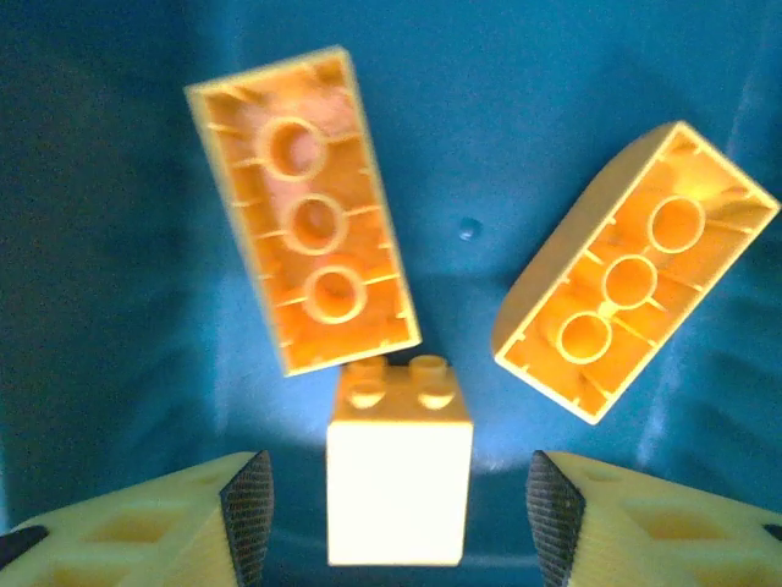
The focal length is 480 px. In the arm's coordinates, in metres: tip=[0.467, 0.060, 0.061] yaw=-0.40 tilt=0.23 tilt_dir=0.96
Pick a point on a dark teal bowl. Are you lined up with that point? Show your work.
Dark teal bowl: at (111, 182)
Spot straight below the gripper: (396, 440)
Offset right in the picture ≈ -0.052 m
Offset up in the picture ≈ 0.056 m
Picture right, in the arm's axes = (cos(yaw), sin(yaw)) = (cos(-0.40), sin(-0.40)) = (0.921, -0.389)
Picture up, in the arm's axes = (-sin(yaw), cos(yaw)) = (0.389, 0.921)
Move = offset right × picture right + offset up × picture up = -0.052 × (0.921, -0.389) + 0.056 × (0.389, 0.921) = (-0.026, 0.072) m
New position = tip + move = (0.467, 0.060) + (-0.026, 0.072) = (0.441, 0.132) m
Distance to move = √((-0.026)² + 0.072²) = 0.077 m
Lined up (within 0.02 m)? 0.077 ≥ 0.02, so no
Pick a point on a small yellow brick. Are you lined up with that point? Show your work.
Small yellow brick: at (400, 477)
Spot straight below the gripper: (396, 440)
Offset right in the picture ≈ 0.001 m
Offset up in the picture ≈ -0.009 m
Picture right, in the arm's axes = (cos(yaw), sin(yaw)) = (cos(-0.40), sin(-0.40)) = (0.921, -0.389)
Picture up, in the arm's axes = (-sin(yaw), cos(yaw)) = (0.389, 0.921)
Move = offset right × picture right + offset up × picture up = 0.001 × (0.921, -0.389) + (-0.009) × (0.389, 0.921) = (-0.003, -0.009) m
New position = tip + move = (0.467, 0.060) + (-0.003, -0.009) = (0.464, 0.051) m
Distance to move = √((-0.003)² + (-0.009)²) = 0.009 m
Lined up (within 0.02 m)? 0.009 < 0.02, so yes
